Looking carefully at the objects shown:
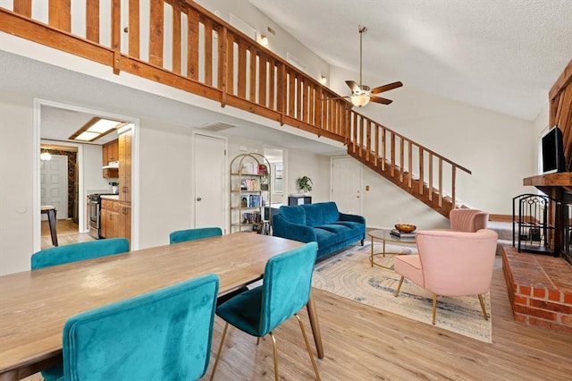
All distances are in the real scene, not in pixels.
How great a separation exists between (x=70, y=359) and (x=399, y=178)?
20.1ft

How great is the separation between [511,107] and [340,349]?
18.4 ft

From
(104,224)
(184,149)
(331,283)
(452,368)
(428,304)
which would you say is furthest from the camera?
(104,224)

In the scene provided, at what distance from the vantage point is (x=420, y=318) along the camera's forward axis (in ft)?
7.78

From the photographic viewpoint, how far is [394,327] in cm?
222

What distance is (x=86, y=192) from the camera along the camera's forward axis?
6582 millimetres

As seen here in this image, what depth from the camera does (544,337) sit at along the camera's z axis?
81.8 inches

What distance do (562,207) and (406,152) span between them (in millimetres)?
3782

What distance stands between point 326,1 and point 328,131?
2.34 metres

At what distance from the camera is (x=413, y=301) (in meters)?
2.70

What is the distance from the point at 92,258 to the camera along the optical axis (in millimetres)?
1613

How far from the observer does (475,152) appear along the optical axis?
233 inches

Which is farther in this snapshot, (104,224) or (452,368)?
(104,224)

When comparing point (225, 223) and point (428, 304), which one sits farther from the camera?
point (225, 223)

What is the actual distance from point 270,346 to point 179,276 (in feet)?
3.55

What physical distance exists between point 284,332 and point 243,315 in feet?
2.60

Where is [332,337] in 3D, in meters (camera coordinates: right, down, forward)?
(0.38, 1.19, 2.08)

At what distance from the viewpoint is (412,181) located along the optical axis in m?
5.73

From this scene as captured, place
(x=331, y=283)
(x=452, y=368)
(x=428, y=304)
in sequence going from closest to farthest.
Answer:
(x=452, y=368) → (x=428, y=304) → (x=331, y=283)

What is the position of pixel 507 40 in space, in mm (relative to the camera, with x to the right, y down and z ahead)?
(2360, -1597, 2742)

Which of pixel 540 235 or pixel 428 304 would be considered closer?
pixel 428 304

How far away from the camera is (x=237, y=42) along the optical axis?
11.6 ft

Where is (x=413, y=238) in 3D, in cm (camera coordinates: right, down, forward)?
(174, 65, 352)
